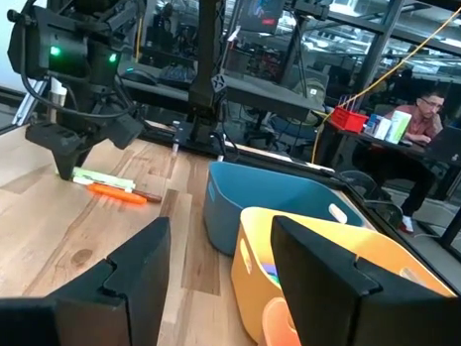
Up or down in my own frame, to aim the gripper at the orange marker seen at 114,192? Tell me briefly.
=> You'd move down.
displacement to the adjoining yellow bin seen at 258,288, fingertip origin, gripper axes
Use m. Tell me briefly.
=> About 0.048 metres right, 0.135 metres down and 0.130 metres forward.
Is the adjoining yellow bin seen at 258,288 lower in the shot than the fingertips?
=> Yes.
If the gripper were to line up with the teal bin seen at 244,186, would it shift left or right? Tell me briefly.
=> Right, no doubt.
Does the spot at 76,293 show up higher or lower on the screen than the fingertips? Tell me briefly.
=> In the picture, the spot at 76,293 appears lower than the fingertips.
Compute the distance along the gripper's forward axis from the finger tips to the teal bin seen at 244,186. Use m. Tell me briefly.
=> The teal bin seen at 244,186 is 0.374 metres ahead.
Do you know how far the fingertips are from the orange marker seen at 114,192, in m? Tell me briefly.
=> Around 0.385 metres, I'd say.
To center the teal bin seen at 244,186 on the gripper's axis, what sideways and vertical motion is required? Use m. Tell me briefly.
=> It's 0.074 metres right and 0.141 metres down.
